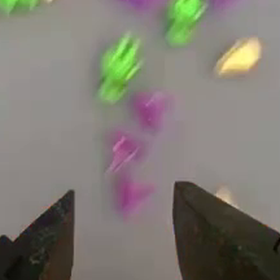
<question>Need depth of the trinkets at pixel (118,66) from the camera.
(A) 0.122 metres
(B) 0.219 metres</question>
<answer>(B) 0.219 metres</answer>
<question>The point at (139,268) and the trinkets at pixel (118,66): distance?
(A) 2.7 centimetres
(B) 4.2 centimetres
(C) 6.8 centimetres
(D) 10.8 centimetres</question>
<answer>(D) 10.8 centimetres</answer>
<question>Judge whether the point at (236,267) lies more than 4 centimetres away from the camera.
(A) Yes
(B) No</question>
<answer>(A) Yes</answer>
